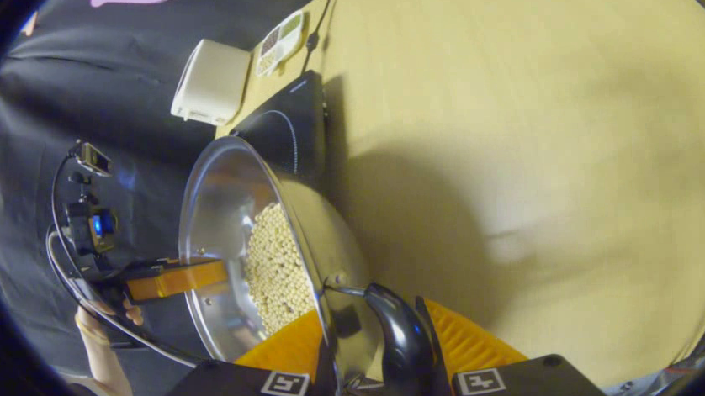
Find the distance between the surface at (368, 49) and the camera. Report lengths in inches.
13.4 in
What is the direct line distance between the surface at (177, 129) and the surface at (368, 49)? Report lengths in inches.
36.3 in
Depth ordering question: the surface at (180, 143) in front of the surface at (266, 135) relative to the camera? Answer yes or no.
No
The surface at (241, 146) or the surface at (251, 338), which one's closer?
The surface at (241, 146)
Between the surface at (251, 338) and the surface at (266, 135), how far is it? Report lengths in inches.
12.9 in
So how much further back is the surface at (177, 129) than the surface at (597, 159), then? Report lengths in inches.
29.0 in
